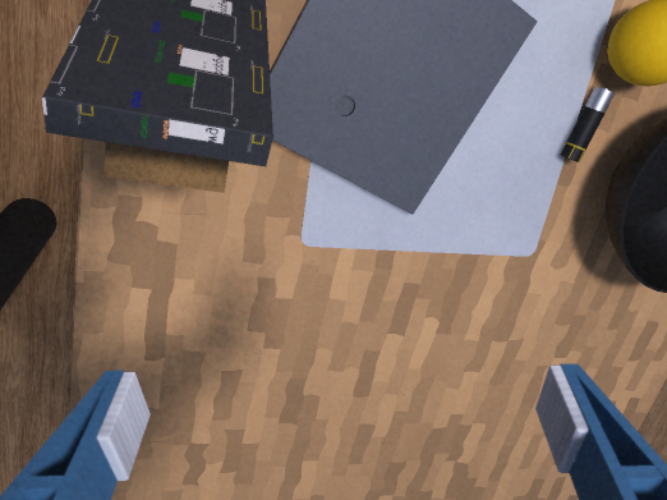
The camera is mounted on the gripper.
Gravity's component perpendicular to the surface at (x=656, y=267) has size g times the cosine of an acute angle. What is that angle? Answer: Approx. 63°
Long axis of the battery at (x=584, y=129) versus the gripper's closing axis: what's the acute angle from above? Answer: Approx. 68°
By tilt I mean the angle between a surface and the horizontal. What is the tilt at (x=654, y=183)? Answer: Approx. 0°
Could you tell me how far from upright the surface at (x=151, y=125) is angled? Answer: Approx. 67°
